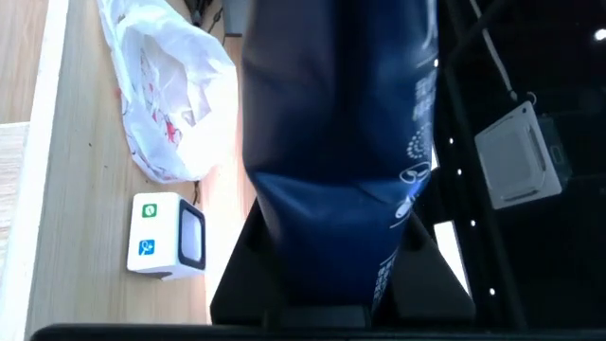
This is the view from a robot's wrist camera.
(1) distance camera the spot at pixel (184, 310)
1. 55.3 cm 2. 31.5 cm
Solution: 1
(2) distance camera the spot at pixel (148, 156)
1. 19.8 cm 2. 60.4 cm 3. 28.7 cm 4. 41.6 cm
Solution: 4
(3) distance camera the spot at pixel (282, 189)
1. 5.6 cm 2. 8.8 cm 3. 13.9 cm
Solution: 1
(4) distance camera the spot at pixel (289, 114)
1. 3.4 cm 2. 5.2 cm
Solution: 2
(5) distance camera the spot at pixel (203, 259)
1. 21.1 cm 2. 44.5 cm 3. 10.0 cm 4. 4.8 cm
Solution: 2
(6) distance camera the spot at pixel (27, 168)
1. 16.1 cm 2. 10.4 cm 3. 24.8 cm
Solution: 3
